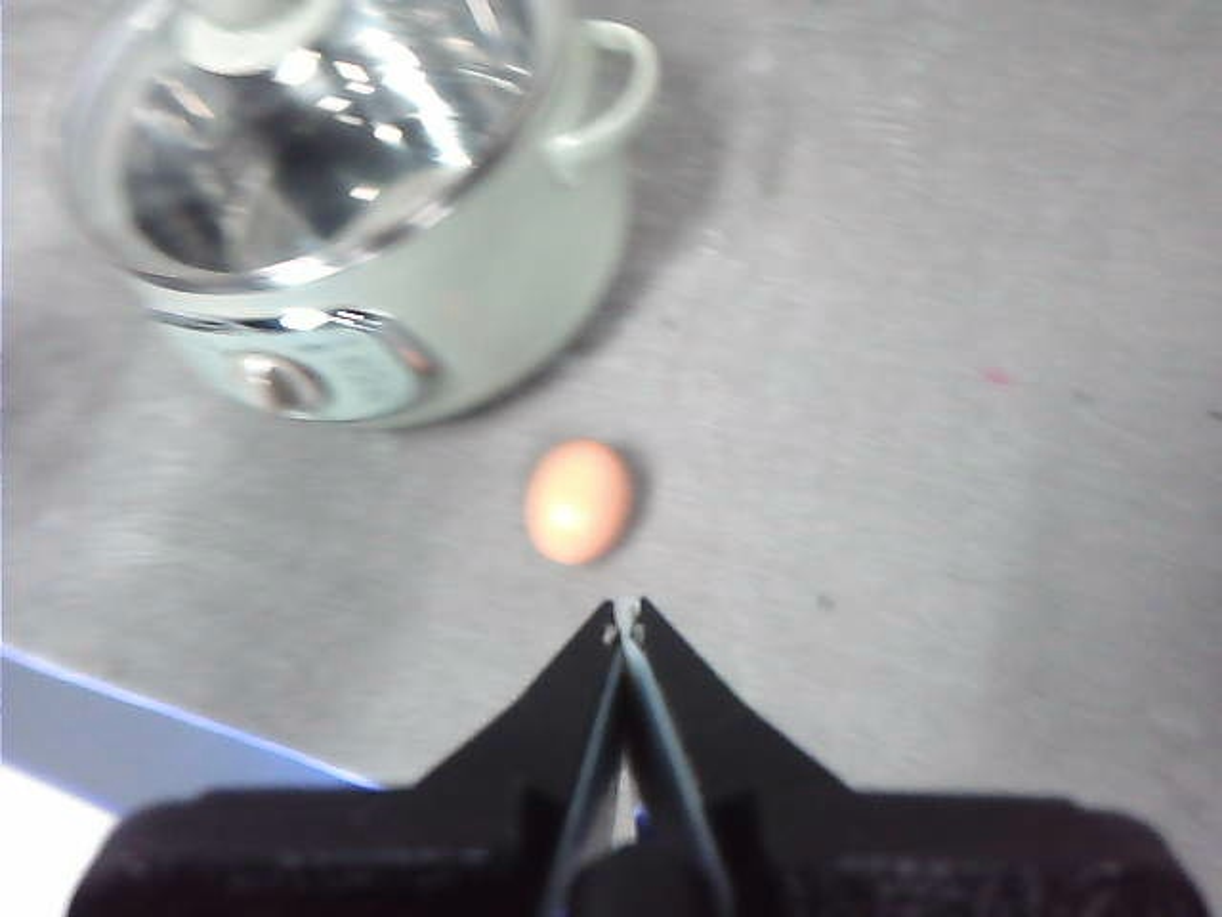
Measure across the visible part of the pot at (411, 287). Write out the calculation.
Physical span ≈ 25.0 cm
Opposite edges: (73, 213), (629, 213)
Span in pixels = 629 - 73 = 556 px
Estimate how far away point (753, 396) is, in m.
0.423
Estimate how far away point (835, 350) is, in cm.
42.5
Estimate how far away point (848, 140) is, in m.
0.480
